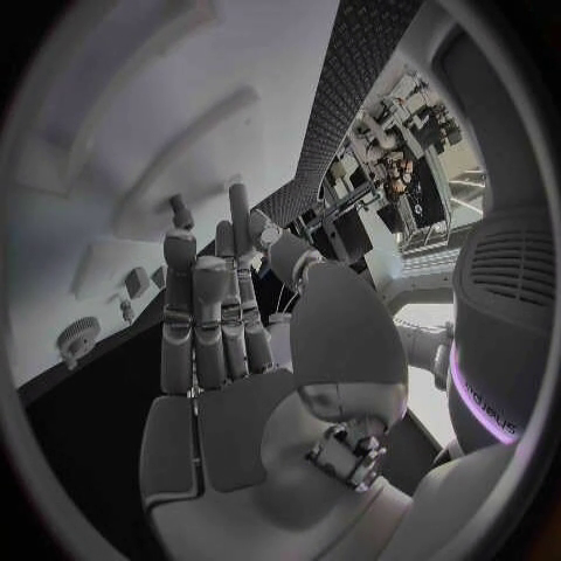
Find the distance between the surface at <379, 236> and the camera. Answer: 100.1 in from the camera.
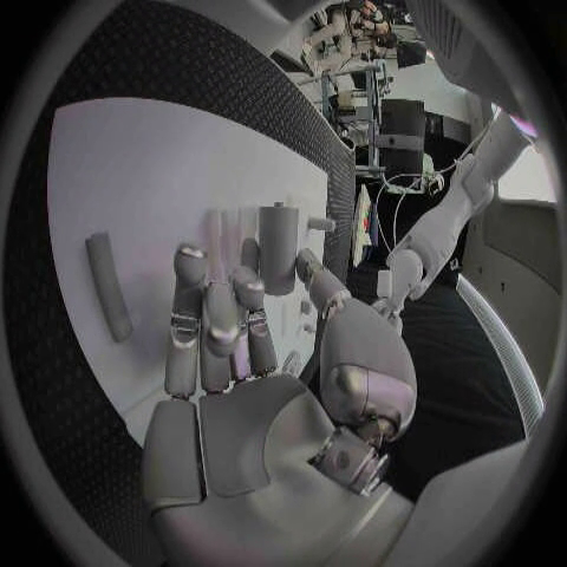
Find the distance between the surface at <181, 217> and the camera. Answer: 3.8 in from the camera.
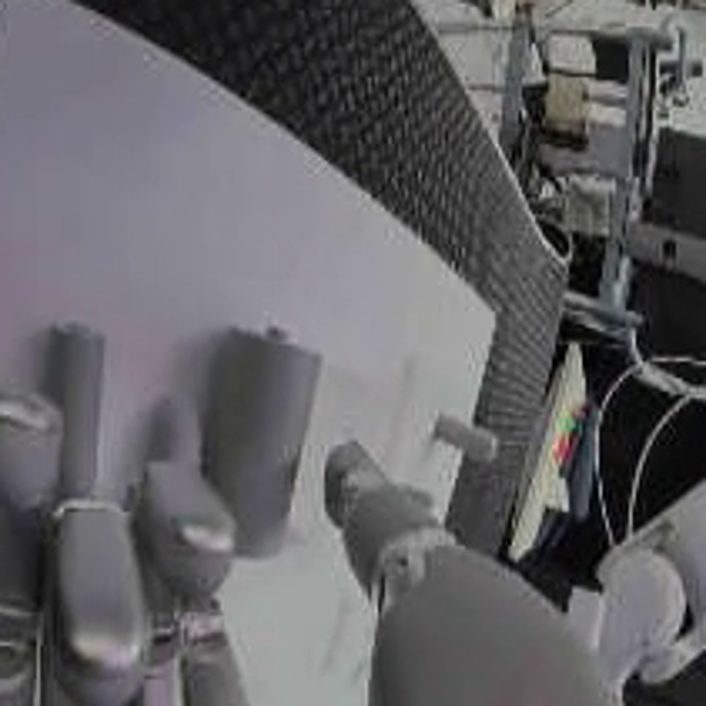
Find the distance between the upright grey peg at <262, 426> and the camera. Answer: 5.5 in from the camera.
